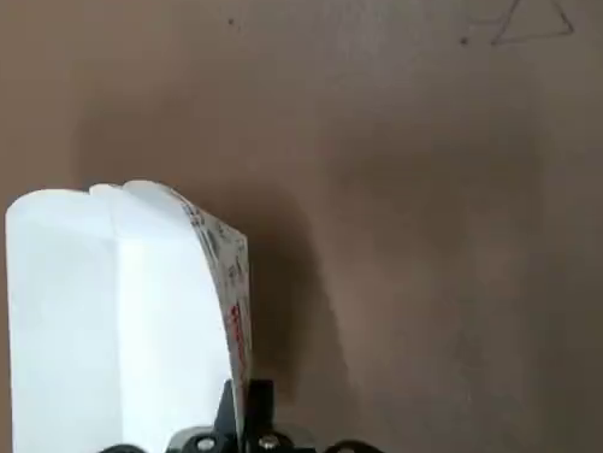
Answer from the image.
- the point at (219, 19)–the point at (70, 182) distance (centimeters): 10
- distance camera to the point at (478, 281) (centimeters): 16
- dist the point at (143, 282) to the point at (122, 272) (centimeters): 1
